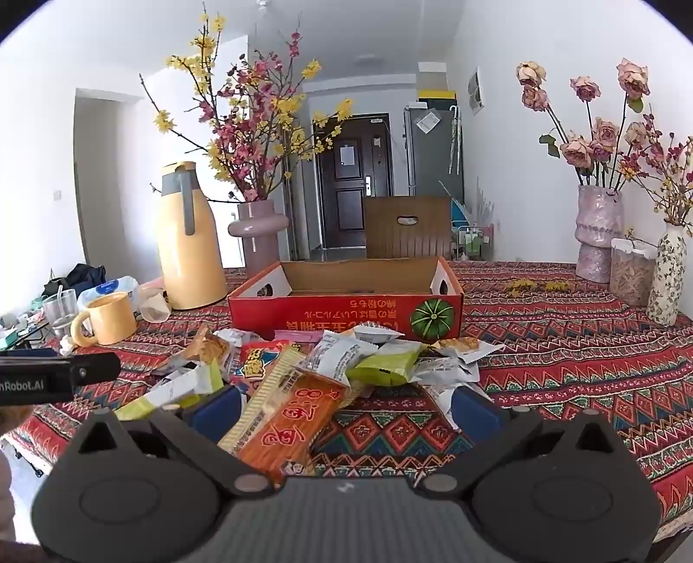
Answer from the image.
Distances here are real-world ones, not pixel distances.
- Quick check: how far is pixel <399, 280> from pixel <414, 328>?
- 22.2 cm
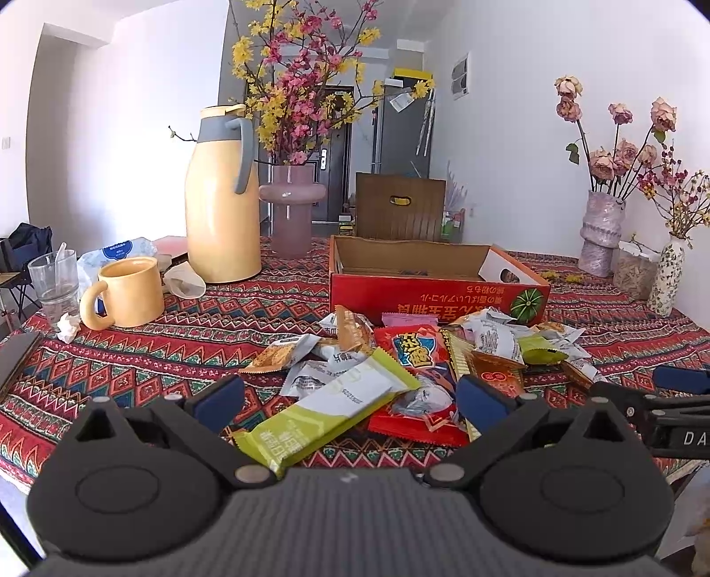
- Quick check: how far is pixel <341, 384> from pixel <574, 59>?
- 147.3 cm
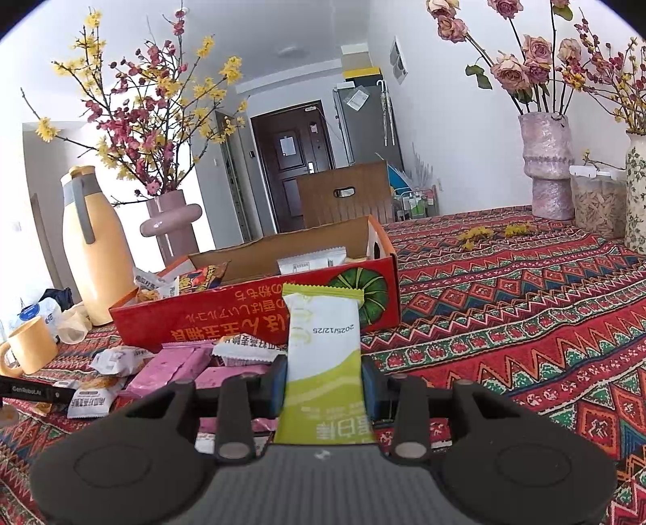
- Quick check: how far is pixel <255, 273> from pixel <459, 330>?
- 35.1 cm
